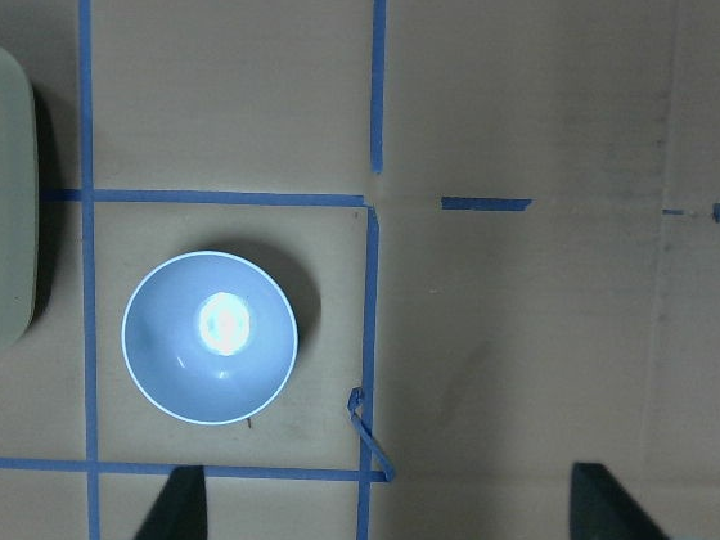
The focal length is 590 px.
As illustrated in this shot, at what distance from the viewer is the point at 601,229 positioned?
1.623 feet

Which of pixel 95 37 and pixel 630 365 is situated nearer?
pixel 95 37

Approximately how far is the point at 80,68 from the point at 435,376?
392mm

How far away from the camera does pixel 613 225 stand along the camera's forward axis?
0.49 m

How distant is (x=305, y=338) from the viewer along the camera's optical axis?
1.683ft

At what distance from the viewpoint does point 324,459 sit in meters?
0.53

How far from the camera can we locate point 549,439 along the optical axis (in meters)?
0.52

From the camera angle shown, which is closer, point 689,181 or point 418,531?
point 689,181

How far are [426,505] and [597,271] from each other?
250 millimetres

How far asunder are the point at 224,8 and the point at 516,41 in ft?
0.78

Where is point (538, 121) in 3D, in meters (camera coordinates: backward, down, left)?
(-0.484, -0.121, -0.145)

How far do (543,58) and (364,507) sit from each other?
40.9cm

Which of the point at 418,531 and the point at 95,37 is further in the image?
the point at 418,531

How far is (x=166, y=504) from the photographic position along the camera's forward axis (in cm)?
12.4

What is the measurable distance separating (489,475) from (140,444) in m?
0.31

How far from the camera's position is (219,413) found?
0.48 meters

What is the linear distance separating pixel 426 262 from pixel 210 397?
0.21 metres

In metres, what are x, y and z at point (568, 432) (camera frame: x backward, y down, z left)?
(-0.520, 0.140, -0.180)

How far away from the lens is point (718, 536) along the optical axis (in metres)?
0.53

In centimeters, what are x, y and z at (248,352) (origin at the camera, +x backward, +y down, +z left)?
(-50.9, 7.1, 9.5)

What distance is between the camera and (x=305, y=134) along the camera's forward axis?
487mm
